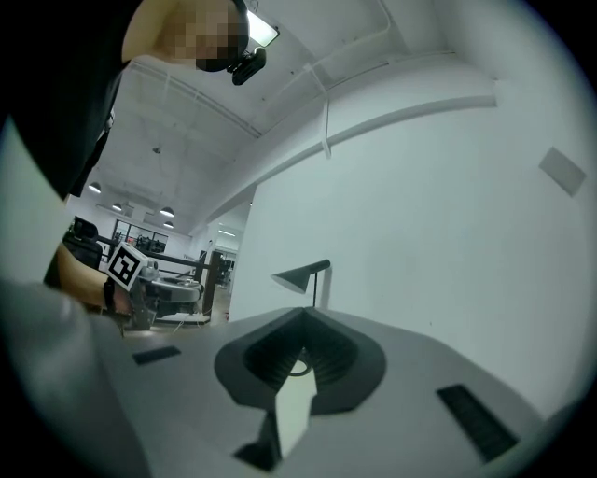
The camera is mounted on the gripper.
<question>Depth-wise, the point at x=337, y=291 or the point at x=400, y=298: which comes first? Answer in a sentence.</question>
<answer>I'd say the point at x=400, y=298.</answer>
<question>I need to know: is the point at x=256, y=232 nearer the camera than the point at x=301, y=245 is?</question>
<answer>no</answer>
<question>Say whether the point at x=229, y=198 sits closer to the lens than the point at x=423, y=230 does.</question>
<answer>no</answer>
